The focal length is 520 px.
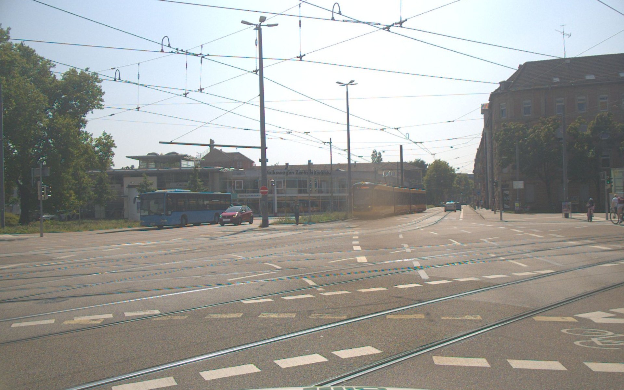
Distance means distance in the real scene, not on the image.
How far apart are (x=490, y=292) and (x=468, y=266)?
3404 millimetres

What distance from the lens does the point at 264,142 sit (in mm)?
36716

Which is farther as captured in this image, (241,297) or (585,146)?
(585,146)

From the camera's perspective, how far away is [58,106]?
57.6 m

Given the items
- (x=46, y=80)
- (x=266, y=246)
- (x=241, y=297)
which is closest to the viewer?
(x=241, y=297)

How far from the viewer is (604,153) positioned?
67.5 metres

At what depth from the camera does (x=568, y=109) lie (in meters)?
68.6

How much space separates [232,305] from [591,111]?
71321 millimetres

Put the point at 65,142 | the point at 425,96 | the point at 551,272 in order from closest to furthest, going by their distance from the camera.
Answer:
the point at 551,272 < the point at 425,96 < the point at 65,142

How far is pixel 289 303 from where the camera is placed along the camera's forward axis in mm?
7913

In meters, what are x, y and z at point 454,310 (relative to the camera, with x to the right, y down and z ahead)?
(1.84, 1.52, 7.03)

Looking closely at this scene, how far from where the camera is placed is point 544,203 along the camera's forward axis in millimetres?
69030

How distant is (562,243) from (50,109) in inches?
2184

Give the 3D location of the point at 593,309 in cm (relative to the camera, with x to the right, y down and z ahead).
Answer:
(366, 149, 695)

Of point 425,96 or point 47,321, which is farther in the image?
point 425,96

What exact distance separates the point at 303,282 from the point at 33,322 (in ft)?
15.2

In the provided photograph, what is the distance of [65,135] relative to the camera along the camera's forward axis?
54.5 metres

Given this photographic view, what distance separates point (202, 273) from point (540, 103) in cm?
6717

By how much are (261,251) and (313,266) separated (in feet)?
16.4

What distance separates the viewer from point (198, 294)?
29.1 feet

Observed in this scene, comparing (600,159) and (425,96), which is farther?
(600,159)

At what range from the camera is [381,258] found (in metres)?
14.1

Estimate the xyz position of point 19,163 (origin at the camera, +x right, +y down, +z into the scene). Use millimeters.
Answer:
(-29102, -2628, 51246)
